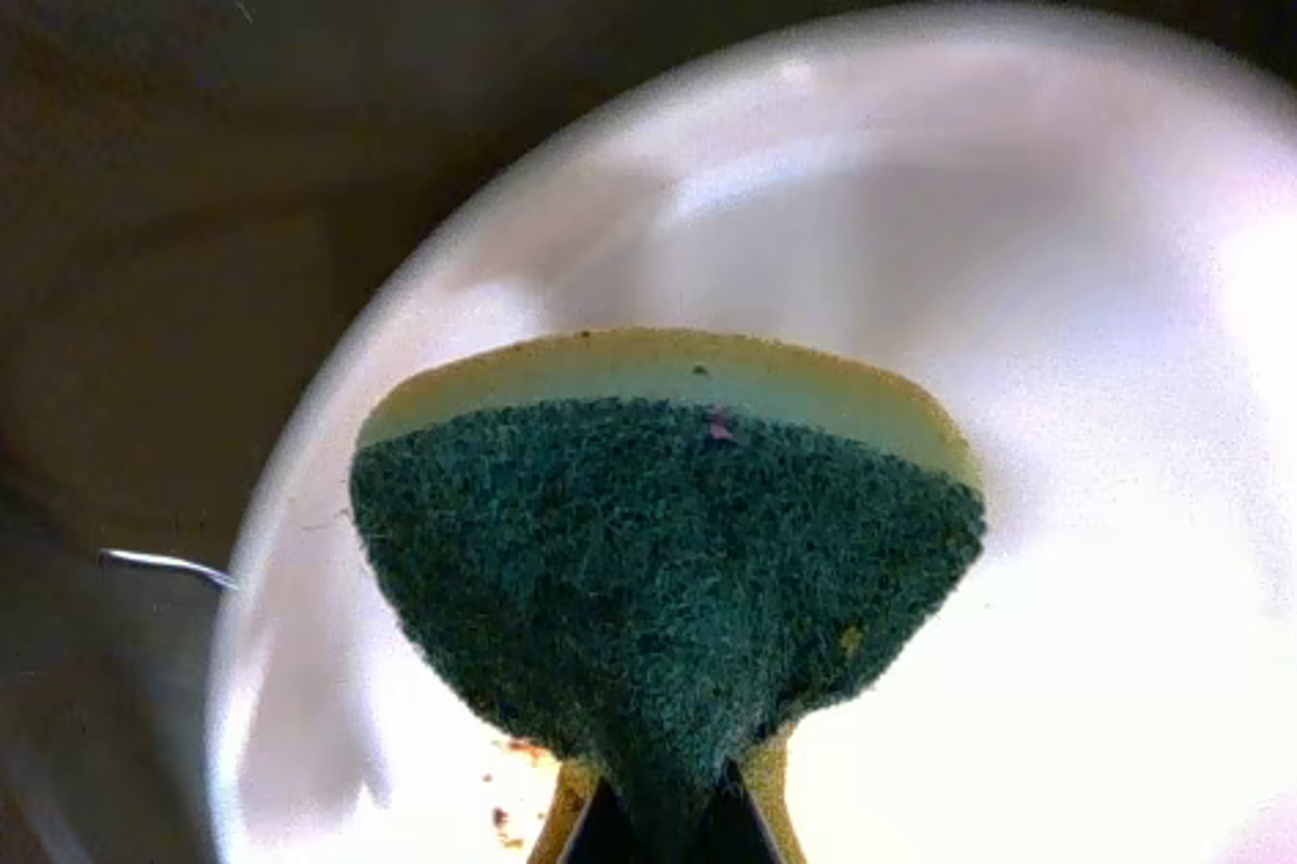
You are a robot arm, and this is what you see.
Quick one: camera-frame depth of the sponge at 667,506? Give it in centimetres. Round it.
Close to 8cm.
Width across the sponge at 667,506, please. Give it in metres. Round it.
0.05m wide.
